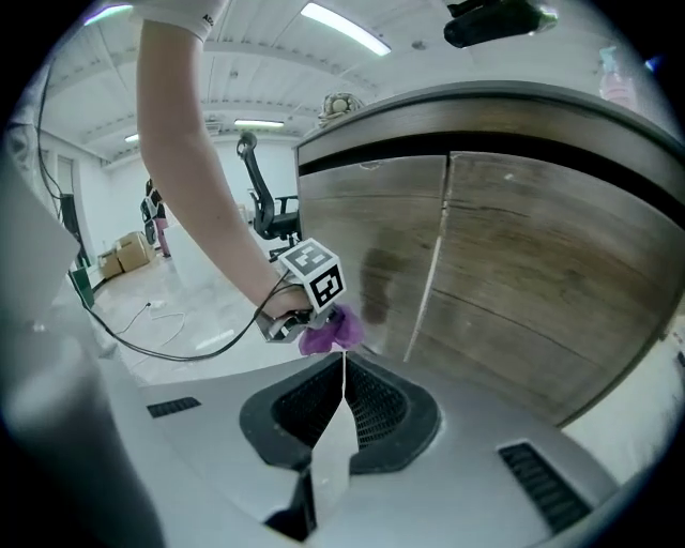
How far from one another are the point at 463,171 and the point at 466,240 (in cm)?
8.7

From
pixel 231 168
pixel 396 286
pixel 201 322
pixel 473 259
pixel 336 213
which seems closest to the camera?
pixel 473 259

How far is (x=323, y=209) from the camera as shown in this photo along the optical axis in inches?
14.39

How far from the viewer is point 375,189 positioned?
0.253 metres

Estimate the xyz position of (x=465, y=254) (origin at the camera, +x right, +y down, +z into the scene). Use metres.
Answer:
(0.162, -0.024, 0.185)

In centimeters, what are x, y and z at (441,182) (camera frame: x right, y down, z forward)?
(12.8, -11.6, 17.5)

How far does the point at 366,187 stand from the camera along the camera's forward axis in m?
0.263

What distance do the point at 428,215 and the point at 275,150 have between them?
548.9 cm

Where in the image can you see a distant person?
[154,214]

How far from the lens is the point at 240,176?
3621 millimetres

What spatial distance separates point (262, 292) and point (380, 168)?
0.261 m

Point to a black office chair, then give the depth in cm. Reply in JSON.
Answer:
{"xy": [262, 210], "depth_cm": 109.2}

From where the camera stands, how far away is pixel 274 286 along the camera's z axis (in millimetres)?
220

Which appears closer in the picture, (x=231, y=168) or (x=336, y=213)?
(x=336, y=213)

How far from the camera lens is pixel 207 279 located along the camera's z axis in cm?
124.1

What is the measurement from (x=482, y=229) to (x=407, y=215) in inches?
4.20

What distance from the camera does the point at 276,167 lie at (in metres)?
4.116

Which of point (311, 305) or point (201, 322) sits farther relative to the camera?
point (201, 322)

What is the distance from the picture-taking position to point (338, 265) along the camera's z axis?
233 millimetres
